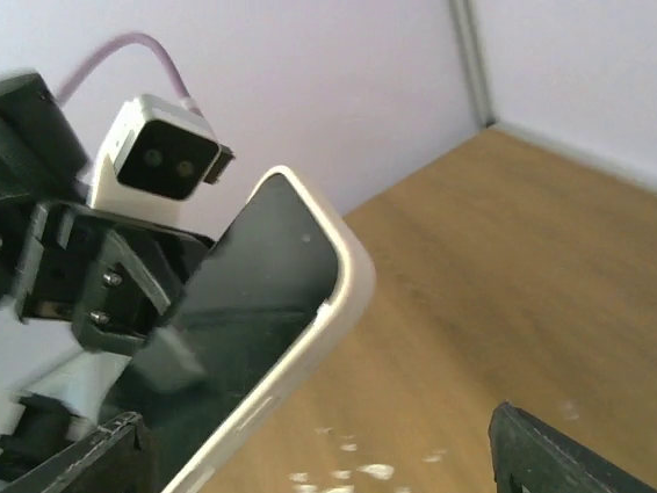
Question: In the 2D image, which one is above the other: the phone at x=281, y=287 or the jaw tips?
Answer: The phone at x=281, y=287 appears above the jaw tips in the 2D image.

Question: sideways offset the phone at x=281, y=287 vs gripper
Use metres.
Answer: Close to 0.013 m to the left.

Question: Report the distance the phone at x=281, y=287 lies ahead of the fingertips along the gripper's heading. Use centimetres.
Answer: The phone at x=281, y=287 is 5.5 cm ahead.

